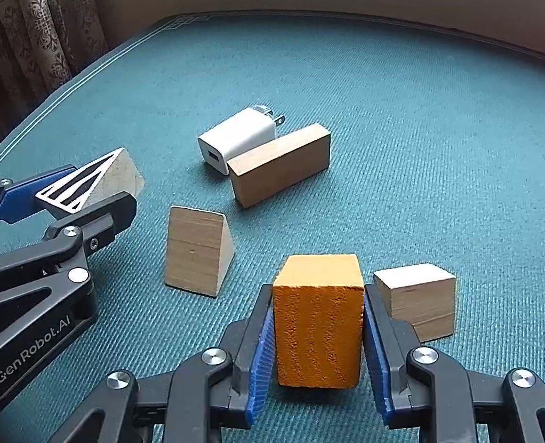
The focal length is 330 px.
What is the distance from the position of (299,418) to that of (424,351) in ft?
0.21

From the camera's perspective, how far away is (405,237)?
15.9 cm

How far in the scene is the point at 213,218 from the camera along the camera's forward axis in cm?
14.7

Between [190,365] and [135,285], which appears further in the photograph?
[135,285]

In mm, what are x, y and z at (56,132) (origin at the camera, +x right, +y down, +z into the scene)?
(-232, -88, 283)

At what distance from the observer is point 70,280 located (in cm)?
8.9

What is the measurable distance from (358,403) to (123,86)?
1.209 ft

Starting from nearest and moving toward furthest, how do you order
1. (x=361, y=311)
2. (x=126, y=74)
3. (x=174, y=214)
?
(x=361, y=311) → (x=174, y=214) → (x=126, y=74)

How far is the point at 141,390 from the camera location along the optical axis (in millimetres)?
73

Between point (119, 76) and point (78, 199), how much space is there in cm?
29.3

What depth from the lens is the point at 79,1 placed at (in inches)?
19.62

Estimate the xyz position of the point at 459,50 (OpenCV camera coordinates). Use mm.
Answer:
(224, -212, 316)

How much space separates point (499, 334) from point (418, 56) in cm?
30.8

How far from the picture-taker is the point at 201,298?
5.96 inches

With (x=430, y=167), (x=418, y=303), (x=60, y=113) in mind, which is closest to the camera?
(x=418, y=303)

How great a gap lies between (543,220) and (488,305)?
0.08 m

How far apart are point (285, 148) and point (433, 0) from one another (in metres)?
0.40

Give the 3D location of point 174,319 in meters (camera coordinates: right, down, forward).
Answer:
(-0.047, 0.046, 0.145)

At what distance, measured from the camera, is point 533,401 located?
48mm

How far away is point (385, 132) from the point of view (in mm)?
217

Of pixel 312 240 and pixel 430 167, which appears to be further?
pixel 430 167

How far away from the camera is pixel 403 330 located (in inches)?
3.47

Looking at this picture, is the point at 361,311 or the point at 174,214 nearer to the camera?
the point at 361,311
